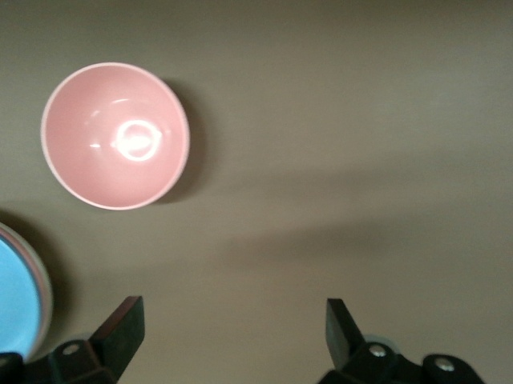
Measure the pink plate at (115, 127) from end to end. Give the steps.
True size: about 13.8 cm
Endpoints: (115, 62), (115, 209)
Apparent size = 209 - 62 = 147 px
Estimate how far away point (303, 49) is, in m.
0.34
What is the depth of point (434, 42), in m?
0.34
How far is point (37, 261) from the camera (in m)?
0.33
